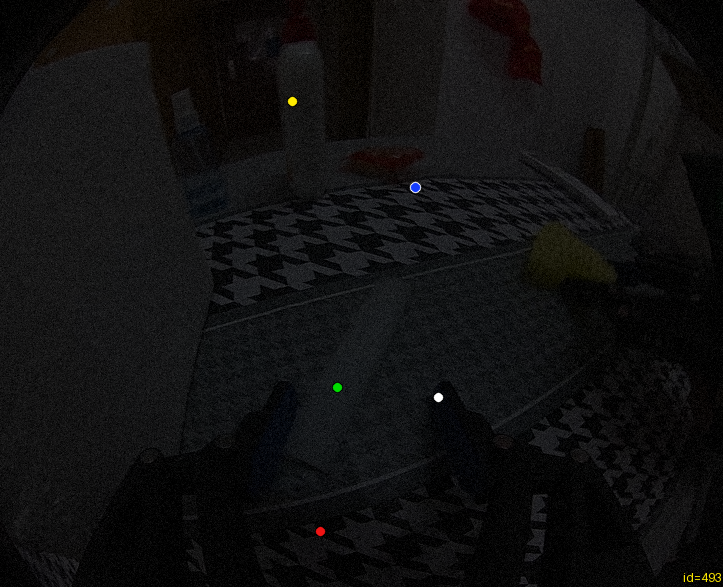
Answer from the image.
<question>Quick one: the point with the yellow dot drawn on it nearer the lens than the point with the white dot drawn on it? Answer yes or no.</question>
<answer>no</answer>
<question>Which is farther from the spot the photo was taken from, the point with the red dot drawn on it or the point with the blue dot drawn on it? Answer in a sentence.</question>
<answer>Looking at the point with the red dot drawn on it and the point with the blue dot drawn on it, the one further back is the point with the blue dot drawn on it.</answer>
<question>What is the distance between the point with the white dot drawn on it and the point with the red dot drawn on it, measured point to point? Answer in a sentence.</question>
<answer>Measured in 3D, the distance from the point with the white dot drawn on it to the point with the red dot drawn on it is 76 mm.</answer>
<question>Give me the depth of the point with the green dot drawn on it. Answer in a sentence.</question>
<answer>The estimated depth of the point with the green dot drawn on it from the camera is 118 mm.</answer>
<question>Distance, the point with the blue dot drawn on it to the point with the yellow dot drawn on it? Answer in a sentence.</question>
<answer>The direct distance between the point with the blue dot drawn on it and the point with the yellow dot drawn on it works out to 143 mm.</answer>
